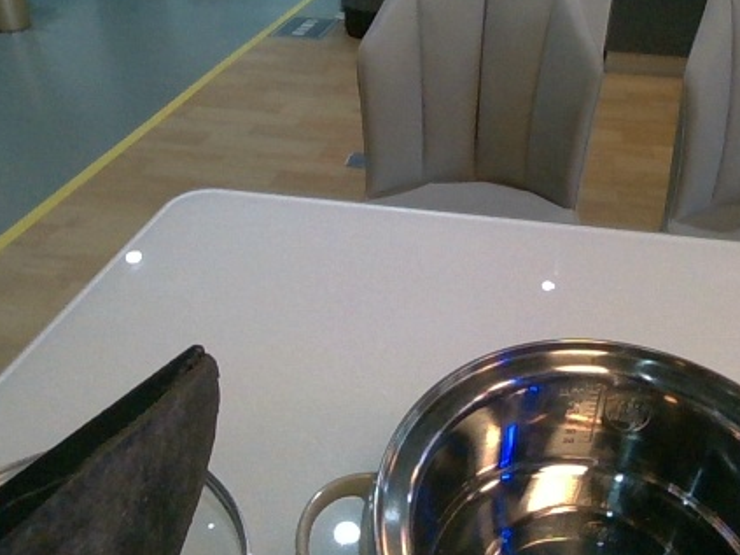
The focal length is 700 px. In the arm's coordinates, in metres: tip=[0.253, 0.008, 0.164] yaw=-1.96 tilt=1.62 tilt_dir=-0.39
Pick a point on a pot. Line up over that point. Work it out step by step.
Pot: pixel (614, 498)
Going straight down, the gripper lands: below the picture
Offset right in the picture ≈ 0.107 m
Offset up in the picture ≈ 0.218 m
Picture right, in the arm's axes = (cos(yaw), sin(yaw)) = (cos(-1.96), sin(-1.96)) = (-0.379, -0.925)
Picture up, in the arm's axes = (-sin(yaw), cos(yaw)) = (0.925, -0.379)
Move = offset right × picture right + offset up × picture up = 0.107 × (-0.379, -0.925) + 0.218 × (0.925, -0.379) = (0.161, -0.182) m
Target = tip + move = (0.253, 0.008) + (0.161, -0.182) = (0.414, -0.174) m
Distance to move = √(0.161² + (-0.182)²) = 0.243 m
Lined up already (within 0.02 m)? 0.243 ≥ 0.02, so no
